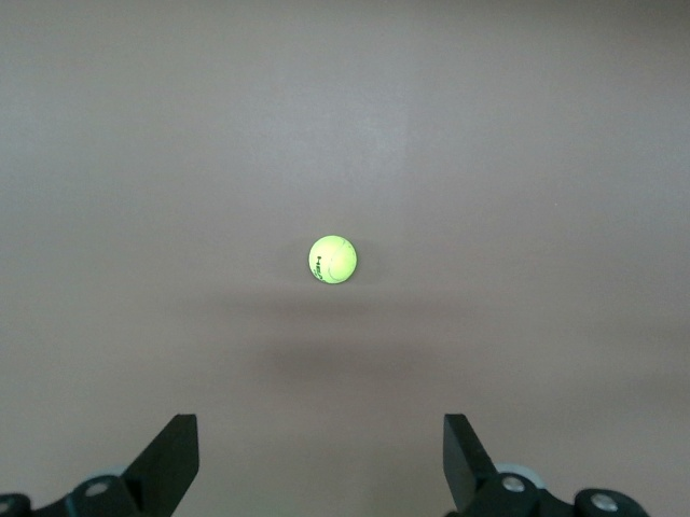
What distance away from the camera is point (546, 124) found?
23.04 inches

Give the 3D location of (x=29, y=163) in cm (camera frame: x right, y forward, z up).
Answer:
(-45.4, 59.0, 14.3)

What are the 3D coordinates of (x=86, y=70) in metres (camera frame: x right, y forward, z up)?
(-0.362, 0.572, 0.267)

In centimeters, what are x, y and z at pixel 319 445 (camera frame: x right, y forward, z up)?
(-4.5, 65.4, -28.6)

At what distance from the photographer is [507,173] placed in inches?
23.43

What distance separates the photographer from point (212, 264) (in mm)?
612

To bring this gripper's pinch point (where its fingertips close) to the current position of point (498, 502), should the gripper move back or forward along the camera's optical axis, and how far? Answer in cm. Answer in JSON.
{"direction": "back", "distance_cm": 6.6}

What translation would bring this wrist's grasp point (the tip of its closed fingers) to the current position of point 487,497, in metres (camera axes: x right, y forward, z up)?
(0.045, -0.063, 0.005)

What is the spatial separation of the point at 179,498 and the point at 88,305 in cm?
58.8

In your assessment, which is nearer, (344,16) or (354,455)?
(344,16)

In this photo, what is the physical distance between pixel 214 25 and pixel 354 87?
0.208m

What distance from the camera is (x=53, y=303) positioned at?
62.0 centimetres

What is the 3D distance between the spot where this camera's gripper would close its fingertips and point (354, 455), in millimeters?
548

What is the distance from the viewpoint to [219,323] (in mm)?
625

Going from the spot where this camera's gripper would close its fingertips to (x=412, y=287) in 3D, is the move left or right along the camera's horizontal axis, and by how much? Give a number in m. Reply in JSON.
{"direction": "right", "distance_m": 0.105}

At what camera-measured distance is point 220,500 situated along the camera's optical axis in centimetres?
66.7

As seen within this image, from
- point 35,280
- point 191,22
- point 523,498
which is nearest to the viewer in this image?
point 523,498

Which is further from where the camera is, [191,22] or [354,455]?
[354,455]

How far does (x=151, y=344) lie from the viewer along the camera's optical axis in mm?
629

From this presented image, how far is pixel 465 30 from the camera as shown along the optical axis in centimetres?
56.7

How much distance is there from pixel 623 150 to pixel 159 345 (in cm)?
73.8

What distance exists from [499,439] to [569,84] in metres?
0.538

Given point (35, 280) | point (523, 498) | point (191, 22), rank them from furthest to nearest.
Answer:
point (35, 280), point (191, 22), point (523, 498)

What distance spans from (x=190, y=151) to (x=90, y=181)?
0.153 meters

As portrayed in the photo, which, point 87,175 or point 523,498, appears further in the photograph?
point 87,175

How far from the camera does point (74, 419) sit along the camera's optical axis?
64.6 centimetres

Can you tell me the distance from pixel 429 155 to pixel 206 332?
1.372 feet
